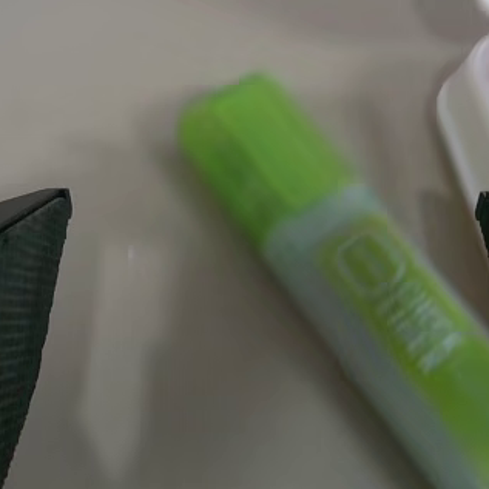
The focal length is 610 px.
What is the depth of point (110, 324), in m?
0.117
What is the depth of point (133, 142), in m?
0.136
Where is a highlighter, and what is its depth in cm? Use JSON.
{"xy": [364, 283], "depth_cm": 11.7}
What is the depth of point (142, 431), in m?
0.107
